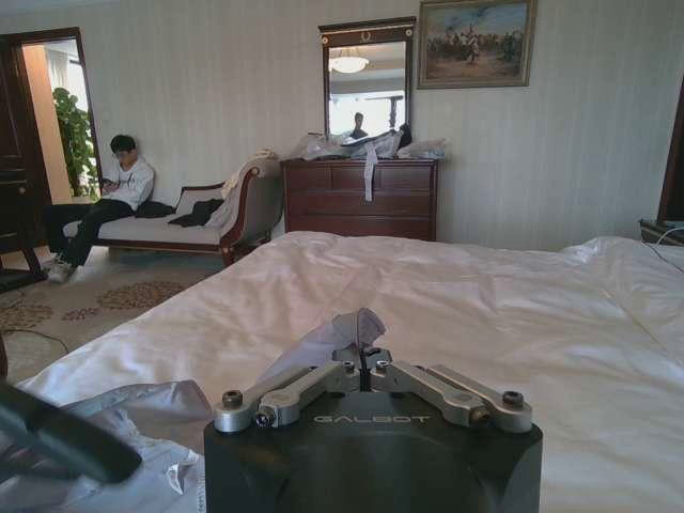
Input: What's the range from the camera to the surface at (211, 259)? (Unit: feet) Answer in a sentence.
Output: That's 12.6 feet.
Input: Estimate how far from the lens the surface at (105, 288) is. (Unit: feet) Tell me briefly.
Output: 10.2 feet.
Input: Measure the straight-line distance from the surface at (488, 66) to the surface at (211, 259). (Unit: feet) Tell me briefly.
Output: 9.2 feet
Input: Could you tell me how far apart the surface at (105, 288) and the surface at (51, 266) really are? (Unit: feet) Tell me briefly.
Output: Roughly 2.0 feet.
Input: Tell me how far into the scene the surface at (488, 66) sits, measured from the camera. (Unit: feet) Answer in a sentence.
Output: Its depth is about 10.2 feet.
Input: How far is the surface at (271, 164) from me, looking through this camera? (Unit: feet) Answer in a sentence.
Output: It's roughly 10.2 feet from the lens.
